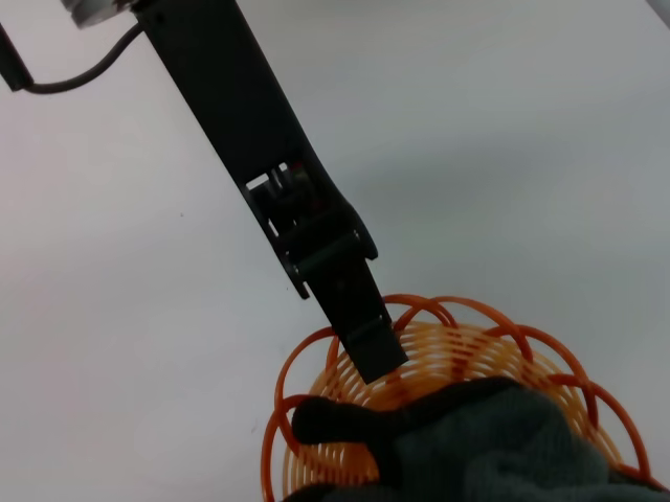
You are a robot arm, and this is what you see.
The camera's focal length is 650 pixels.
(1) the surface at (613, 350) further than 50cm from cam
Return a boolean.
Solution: false
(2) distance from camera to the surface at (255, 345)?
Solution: 32.8cm
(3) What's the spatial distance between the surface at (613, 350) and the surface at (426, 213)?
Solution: 11.6cm
